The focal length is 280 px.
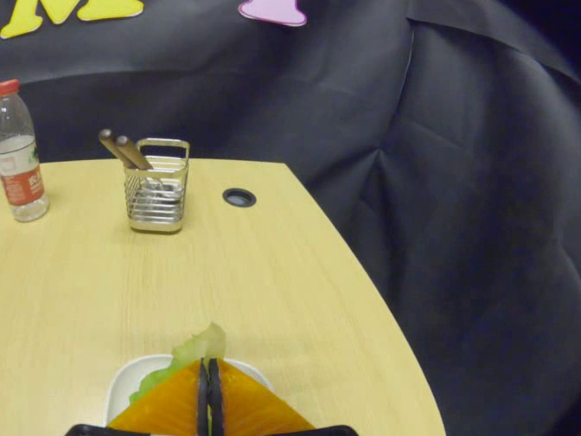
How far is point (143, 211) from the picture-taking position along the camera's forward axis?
32.1cm

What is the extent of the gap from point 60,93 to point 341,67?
71.1 cm

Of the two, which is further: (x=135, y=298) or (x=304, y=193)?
(x=304, y=193)

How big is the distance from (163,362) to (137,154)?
228 millimetres

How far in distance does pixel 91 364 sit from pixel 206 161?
479 millimetres

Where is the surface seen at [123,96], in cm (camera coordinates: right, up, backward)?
(-35.1, 33.4, -49.3)

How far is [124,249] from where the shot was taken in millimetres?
296

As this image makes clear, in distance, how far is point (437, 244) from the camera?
661mm

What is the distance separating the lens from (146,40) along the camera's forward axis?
43.2 centimetres

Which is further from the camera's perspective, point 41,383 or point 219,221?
point 219,221

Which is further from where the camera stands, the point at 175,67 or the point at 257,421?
the point at 175,67

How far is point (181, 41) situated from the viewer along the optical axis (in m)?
0.469

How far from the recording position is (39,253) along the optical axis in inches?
9.25

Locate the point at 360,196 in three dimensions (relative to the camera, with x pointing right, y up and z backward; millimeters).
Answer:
(241, 83, -921)

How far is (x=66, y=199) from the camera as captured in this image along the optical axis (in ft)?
1.096

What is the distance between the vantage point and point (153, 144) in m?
0.351

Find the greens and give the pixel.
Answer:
(194, 351)

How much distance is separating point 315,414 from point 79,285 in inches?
11.38
